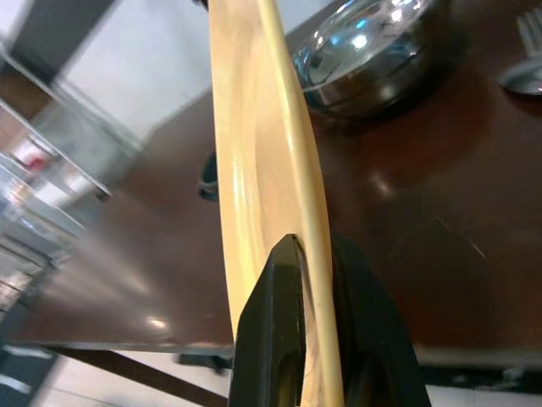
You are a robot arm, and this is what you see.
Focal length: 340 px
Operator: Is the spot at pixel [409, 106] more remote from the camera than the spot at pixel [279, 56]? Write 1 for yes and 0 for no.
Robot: 1
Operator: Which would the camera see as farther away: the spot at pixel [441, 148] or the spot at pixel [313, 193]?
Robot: spot at pixel [441, 148]
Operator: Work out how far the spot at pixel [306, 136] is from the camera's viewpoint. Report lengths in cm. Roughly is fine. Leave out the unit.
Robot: 7
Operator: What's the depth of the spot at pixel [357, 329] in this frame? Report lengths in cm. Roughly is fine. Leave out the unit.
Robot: 7
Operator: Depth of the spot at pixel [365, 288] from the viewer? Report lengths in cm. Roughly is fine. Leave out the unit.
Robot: 7
